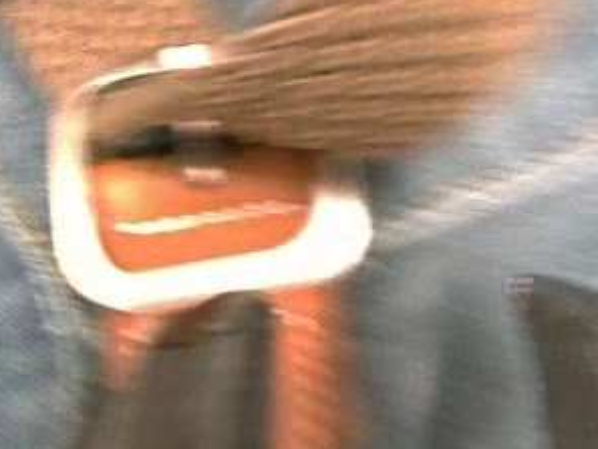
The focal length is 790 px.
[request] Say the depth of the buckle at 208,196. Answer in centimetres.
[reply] 11.2 centimetres
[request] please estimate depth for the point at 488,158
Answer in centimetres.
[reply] 12.0 centimetres
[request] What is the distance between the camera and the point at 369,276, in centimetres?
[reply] 11.7 centimetres
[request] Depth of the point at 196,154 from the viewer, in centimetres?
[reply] 11.3 centimetres
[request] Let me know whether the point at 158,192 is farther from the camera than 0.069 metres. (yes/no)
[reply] yes
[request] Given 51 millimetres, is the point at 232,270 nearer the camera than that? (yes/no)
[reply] no
